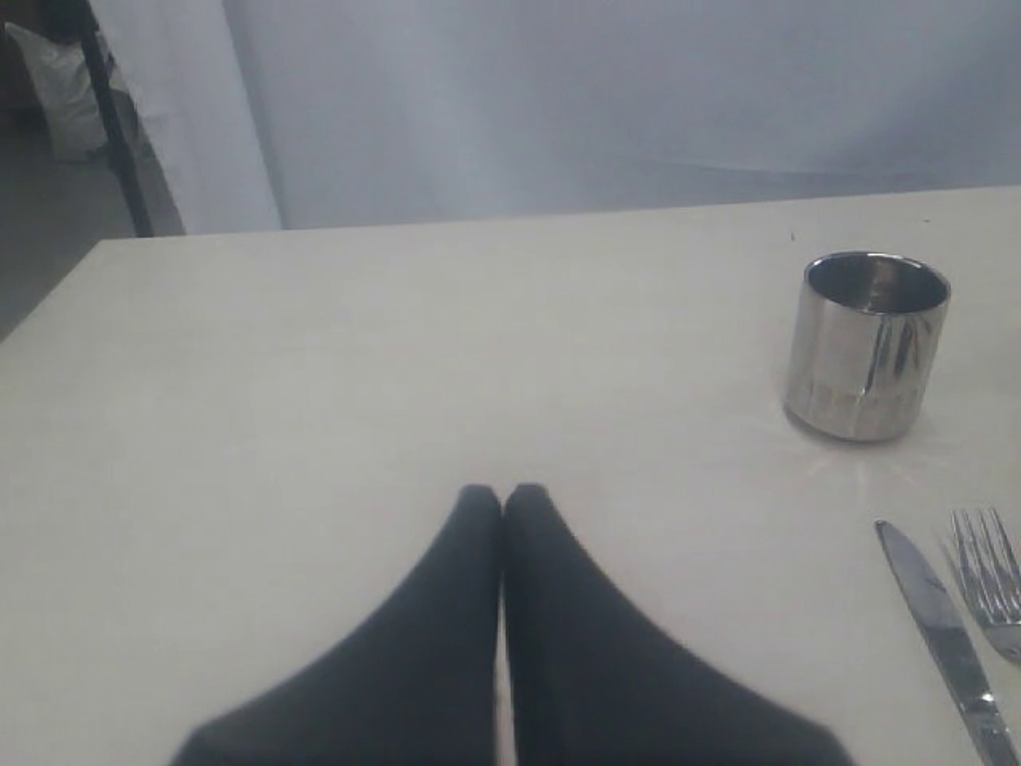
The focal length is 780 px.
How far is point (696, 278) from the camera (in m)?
0.579
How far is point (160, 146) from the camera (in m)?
0.799
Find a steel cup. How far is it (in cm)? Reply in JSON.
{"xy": [865, 343], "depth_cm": 37.5}
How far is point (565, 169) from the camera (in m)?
0.860
